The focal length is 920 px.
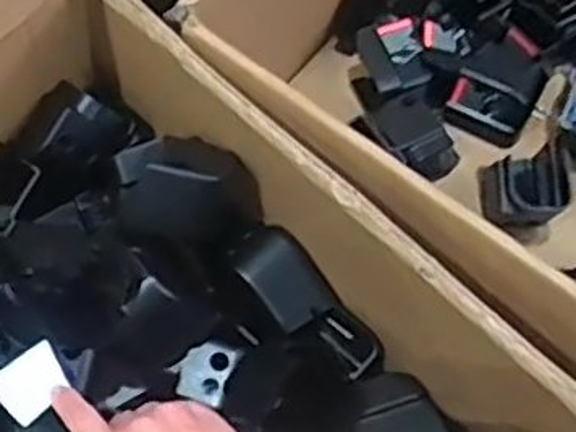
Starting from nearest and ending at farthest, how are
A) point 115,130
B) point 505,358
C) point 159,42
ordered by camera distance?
point 505,358, point 159,42, point 115,130

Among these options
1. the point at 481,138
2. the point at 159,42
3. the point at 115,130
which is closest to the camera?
the point at 159,42

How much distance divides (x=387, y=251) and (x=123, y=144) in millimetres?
260

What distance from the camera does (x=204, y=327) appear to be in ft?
2.18

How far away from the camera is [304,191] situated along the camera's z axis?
618 millimetres

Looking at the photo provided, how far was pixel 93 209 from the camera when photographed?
0.75m

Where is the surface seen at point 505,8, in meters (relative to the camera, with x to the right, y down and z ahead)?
(0.216, -0.210, 0.972)

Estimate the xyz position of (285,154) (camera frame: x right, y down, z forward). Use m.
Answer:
(-0.003, -0.040, 0.610)

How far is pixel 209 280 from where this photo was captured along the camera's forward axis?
0.68 m

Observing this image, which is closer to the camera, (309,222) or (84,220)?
(309,222)

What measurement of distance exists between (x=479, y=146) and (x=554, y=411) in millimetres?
414

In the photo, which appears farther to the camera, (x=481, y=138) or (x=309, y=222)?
(x=481, y=138)

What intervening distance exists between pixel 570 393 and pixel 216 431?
0.20m

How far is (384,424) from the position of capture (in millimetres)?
677

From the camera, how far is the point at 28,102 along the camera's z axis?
0.72 meters

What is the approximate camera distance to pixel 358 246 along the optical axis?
62.0 cm

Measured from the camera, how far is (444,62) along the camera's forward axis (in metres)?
0.92

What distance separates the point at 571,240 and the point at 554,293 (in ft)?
1.15

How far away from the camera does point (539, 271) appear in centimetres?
58.9

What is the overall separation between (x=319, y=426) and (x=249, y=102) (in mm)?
242

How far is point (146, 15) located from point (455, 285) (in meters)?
0.28

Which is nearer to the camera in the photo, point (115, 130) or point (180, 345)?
point (180, 345)

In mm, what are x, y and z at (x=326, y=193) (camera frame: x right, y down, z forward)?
(23, -15, 601)
